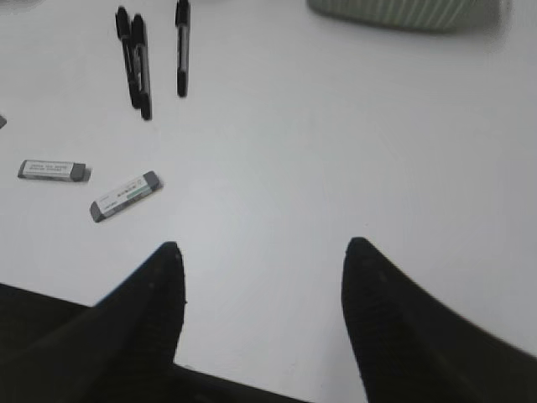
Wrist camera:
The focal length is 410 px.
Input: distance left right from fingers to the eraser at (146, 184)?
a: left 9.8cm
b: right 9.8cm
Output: a
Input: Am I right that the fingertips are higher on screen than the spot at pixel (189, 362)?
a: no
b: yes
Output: b
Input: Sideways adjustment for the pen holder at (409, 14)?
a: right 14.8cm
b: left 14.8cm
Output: a
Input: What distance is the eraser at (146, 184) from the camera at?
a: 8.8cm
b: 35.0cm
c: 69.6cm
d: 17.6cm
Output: b
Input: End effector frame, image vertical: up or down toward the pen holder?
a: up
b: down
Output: a
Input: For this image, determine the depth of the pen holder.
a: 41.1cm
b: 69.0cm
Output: a
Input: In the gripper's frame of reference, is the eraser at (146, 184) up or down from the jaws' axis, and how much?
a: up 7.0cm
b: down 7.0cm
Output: b
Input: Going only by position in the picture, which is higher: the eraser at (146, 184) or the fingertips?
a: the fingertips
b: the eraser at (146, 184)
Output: b
